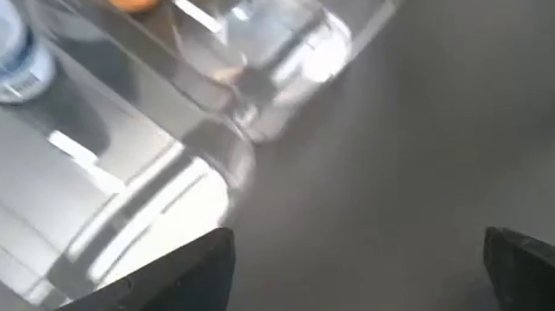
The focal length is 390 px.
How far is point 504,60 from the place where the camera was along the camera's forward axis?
1.202 feet

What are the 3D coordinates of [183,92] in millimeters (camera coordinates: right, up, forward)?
(-71, 49, 318)

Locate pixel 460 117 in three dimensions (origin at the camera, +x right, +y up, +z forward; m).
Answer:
(0.168, 0.035, 0.345)

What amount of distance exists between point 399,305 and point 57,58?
32.4 cm

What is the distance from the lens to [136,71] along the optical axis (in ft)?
1.043

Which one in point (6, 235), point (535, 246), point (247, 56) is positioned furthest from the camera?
point (247, 56)

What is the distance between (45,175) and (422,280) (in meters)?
0.296

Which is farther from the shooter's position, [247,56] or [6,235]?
[247,56]

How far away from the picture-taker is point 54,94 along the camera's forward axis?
1.008 ft

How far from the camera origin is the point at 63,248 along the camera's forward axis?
285mm

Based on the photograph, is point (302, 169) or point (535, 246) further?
point (302, 169)

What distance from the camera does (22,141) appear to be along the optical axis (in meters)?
0.298

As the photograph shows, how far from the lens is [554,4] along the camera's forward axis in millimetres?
397

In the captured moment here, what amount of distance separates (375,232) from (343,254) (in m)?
0.033

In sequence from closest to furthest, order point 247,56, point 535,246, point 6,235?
point 535,246, point 6,235, point 247,56

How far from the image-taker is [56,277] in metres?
0.280

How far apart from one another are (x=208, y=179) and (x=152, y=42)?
0.384 ft

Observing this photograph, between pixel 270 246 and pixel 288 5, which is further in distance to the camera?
pixel 288 5

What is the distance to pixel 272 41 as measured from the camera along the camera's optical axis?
0.338m

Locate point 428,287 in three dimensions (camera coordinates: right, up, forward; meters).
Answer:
(0.125, -0.109, 0.305)

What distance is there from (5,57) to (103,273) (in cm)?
15.0

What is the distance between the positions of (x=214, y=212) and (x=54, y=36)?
0.178 metres

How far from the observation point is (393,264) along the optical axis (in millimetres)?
307
